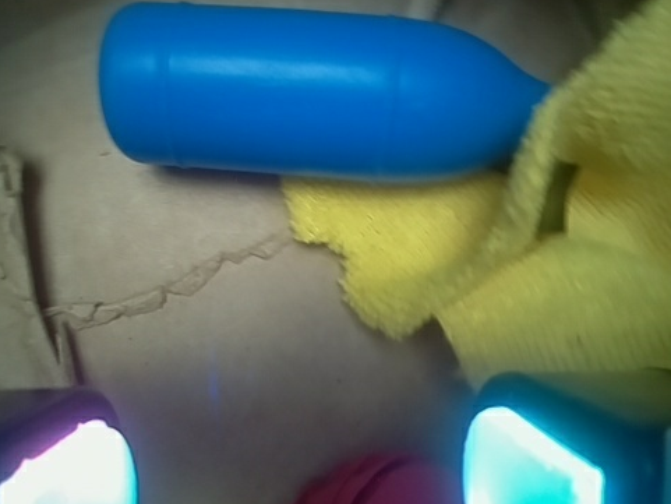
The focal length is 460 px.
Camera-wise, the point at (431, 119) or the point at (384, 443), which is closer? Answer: the point at (431, 119)
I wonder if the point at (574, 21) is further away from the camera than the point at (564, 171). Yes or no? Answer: yes
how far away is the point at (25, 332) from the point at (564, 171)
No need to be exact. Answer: 13cm
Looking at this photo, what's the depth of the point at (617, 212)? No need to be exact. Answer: 10cm
